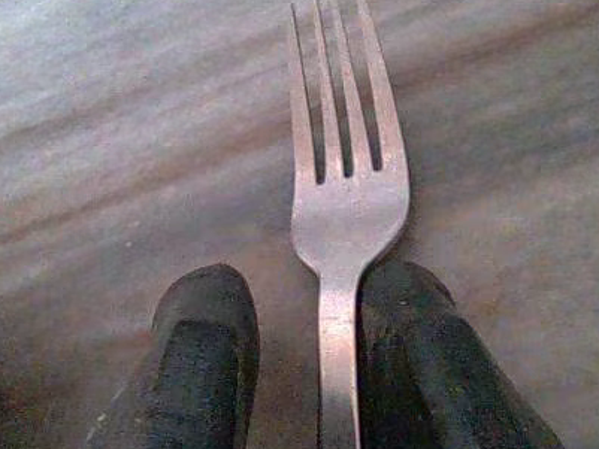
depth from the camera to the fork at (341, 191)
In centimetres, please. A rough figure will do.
around 12 cm
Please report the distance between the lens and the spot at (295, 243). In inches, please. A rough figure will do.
around 4 in
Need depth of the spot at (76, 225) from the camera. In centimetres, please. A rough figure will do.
around 14 cm
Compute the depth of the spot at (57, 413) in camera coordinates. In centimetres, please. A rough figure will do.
around 11 cm
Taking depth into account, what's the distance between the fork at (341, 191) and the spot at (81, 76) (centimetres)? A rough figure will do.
around 10 cm
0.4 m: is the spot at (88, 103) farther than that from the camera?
no
